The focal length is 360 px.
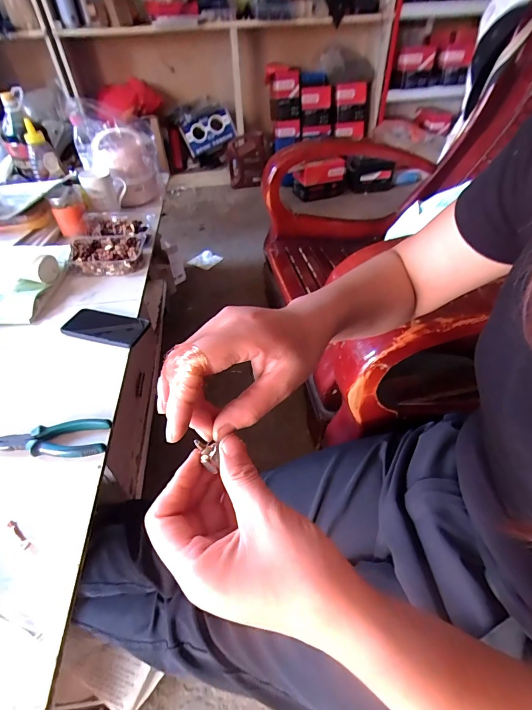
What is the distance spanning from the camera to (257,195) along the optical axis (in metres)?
2.134

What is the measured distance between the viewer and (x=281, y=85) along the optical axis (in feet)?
6.975

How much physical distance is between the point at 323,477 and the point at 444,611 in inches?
7.80

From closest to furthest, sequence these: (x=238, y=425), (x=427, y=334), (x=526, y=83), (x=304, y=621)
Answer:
(x=304, y=621) → (x=238, y=425) → (x=427, y=334) → (x=526, y=83)

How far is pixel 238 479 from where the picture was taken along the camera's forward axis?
21.0cm

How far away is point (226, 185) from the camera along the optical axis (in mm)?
2328

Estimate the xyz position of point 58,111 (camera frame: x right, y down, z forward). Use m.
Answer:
(-0.965, -1.130, 1.648)

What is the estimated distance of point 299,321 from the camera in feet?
0.832

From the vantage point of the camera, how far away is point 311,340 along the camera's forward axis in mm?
257

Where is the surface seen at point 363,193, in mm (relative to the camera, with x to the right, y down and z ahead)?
(609, -1001, 2207)

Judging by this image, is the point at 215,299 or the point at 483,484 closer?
the point at 483,484

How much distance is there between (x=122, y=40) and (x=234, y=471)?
2707 mm

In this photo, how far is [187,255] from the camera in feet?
5.256

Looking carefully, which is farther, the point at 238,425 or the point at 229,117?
the point at 229,117

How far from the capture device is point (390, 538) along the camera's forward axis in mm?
401

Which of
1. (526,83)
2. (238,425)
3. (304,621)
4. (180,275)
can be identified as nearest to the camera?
(304,621)

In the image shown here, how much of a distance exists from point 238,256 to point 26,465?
1.394 m

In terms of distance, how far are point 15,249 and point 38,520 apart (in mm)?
618

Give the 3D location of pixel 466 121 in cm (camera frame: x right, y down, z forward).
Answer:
(61.9, -72.2, 109.8)

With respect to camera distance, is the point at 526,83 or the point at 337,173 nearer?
the point at 526,83

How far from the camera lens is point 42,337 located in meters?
0.677

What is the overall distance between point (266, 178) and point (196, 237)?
28.93 inches

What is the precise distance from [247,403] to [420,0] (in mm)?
2855
